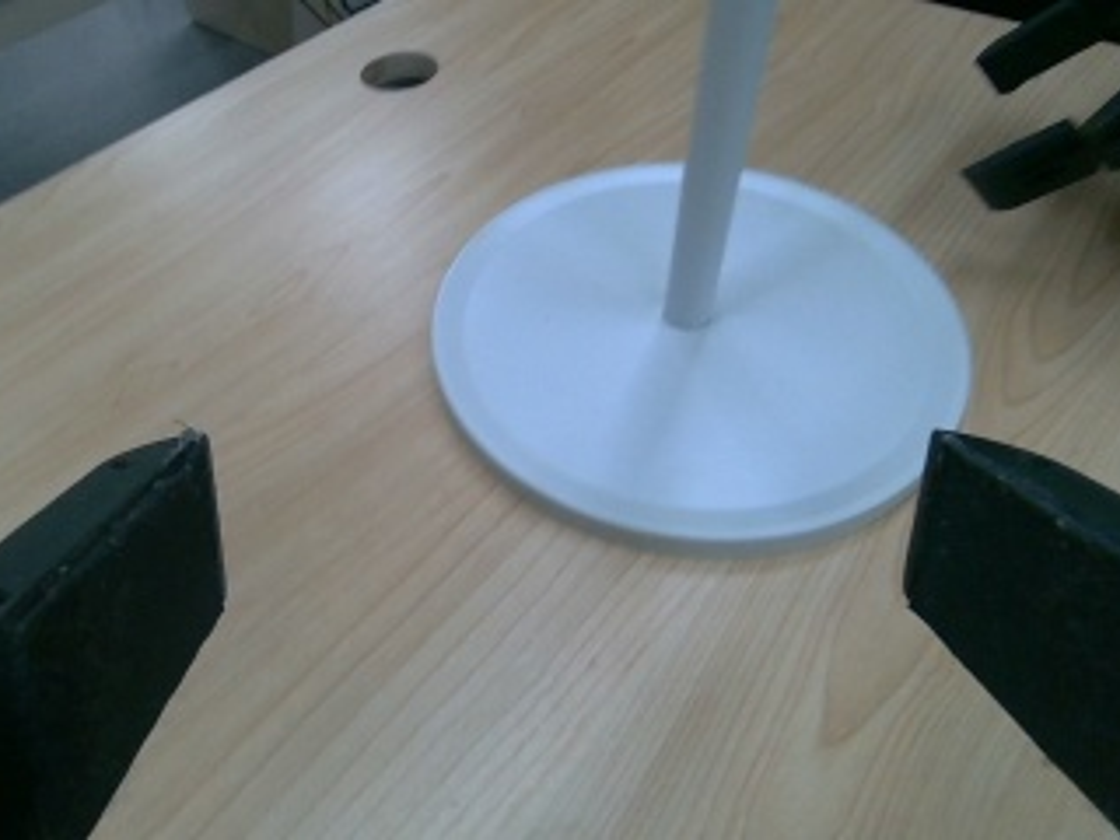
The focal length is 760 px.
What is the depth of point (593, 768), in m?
0.210
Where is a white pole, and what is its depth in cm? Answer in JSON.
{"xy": [743, 40], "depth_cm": 21.7}
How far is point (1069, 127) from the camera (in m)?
0.281
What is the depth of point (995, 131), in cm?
37.9
